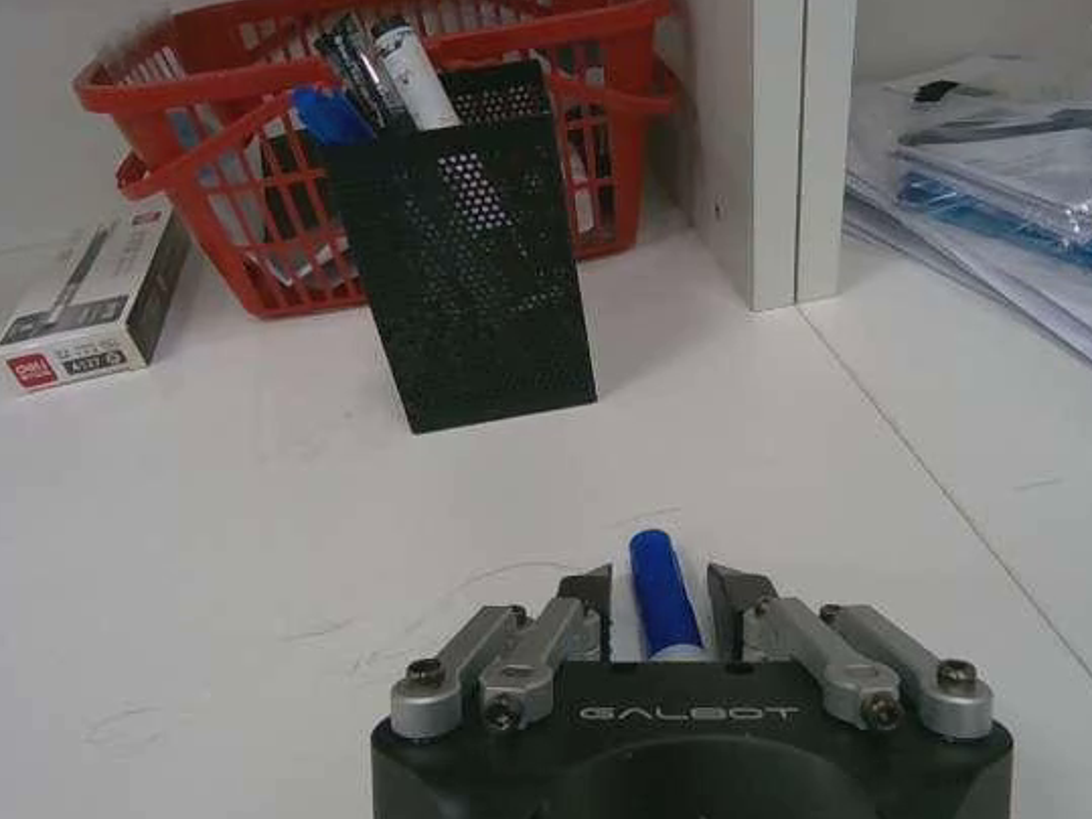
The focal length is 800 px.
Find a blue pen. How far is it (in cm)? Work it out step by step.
Pixel: (661, 588)
Edges: (637, 606), (687, 591)
Apparent size = √((687 − 637)² + (606 − 591)²) = 52 px
Actual size ≈ 1.4 cm
Distance from the camera = focal length × actual size ÷ apparent size = 800 × 1.4 ÷ 52 = 21.5 cm
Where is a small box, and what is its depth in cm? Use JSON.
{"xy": [86, 294], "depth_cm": 37.0}
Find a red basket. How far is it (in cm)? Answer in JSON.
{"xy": [207, 102], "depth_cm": 30.1}
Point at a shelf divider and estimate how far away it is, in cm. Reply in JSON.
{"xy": [785, 102], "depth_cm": 29.1}
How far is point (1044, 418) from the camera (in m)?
0.27
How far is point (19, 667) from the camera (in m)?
0.23
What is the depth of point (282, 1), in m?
0.43
